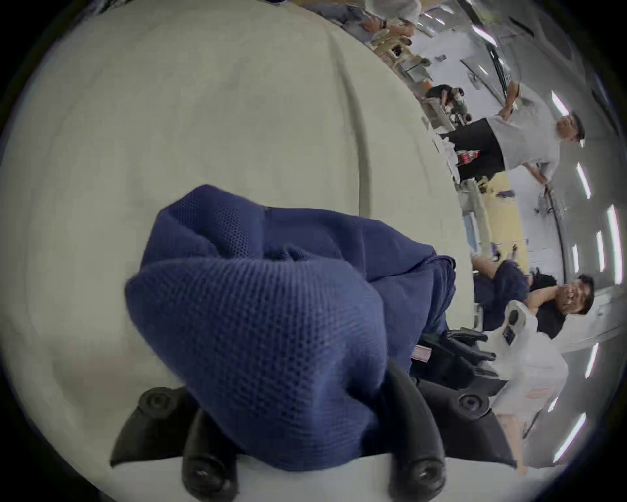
Q: What's the z-distance of point (281, 105) from the camera?
A: 41.4 cm B: 6.7 cm C: 12.2 cm D: 22.5 cm
A: C
Q: What's the distance to point (363, 199) from the camera position?
A: 9.1 cm B: 16.1 cm
A: B
Q: Distance of point (468, 218) relative to point (281, 105)?
A: 1262.2 cm B: 262.0 cm C: 575.0 cm
A: B
Q: How far is point (439, 186) from me, looking through this camera?
A: 77.4 cm B: 36.0 cm C: 24.5 cm D: 52.8 cm
A: B
Q: what depth is point (212, 171) at
A: 8.9 cm B: 13.1 cm C: 6.0 cm
A: A
Q: Which one is more distant from the lens: point (472, 280) or point (373, 380)?
A: point (472, 280) B: point (373, 380)
A: A
Q: I want to know how far point (468, 218) is from the camera.
A: 389.4 cm B: 179.6 cm C: 844.2 cm
A: B
